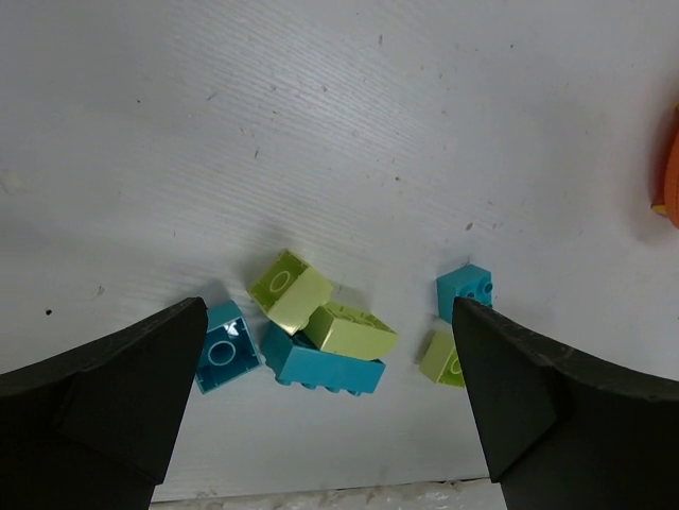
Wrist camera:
### With the camera turned upside down around its lens axis, which side of the lime brick located at (440,356) would the small teal brick located at (226,347) be on, left or right?
right

### If the robot visits the lime brick located at (440,356) first and then the long teal brick located at (325,363), which way does it travel between them, right or left?
left

